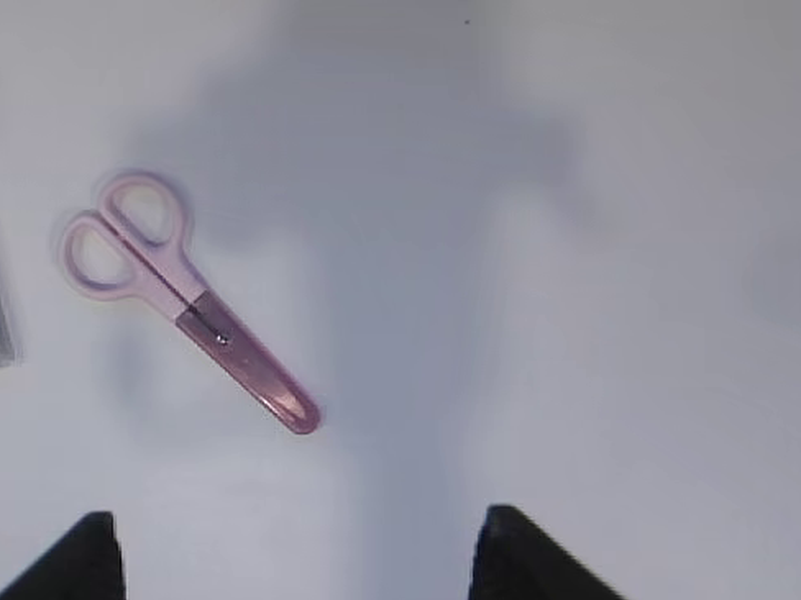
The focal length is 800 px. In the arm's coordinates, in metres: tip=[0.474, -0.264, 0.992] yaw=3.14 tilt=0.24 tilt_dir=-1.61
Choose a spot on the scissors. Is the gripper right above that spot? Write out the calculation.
Scissors: pixel (163, 279)
Where the gripper would land: (281, 331)
Offset right in the image ≈ -0.045 m
Offset up in the image ≈ 0.021 m
Image right, in the arm's axes = (cos(yaw), sin(yaw)) = (cos(3.14), sin(3.14)) = (-1.000, 0.002)
Image up, in the arm's axes = (-sin(yaw), cos(yaw)) = (-0.002, -1.000)
Move = offset right × image right + offset up × image up = -0.045 × (-1.000, 0.002) + 0.021 × (-0.002, -1.000) = (0.045, -0.021) m
New position = tip + move = (0.474, -0.264) + (0.045, -0.021) = (0.519, -0.285) m
Distance to move = √(0.045² + (-0.021)²) = 0.050 m
Lined up (within 0.02 m)? 0.050 ≥ 0.02, so no
